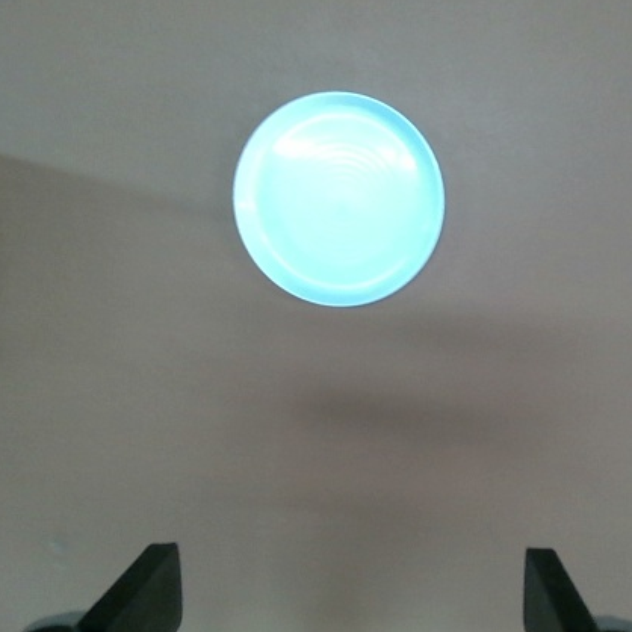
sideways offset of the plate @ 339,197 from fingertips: left 3.7 centimetres
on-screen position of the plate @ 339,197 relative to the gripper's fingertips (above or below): above
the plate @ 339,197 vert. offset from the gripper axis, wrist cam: up 15.4 centimetres
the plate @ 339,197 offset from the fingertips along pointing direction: 38.6 centimetres
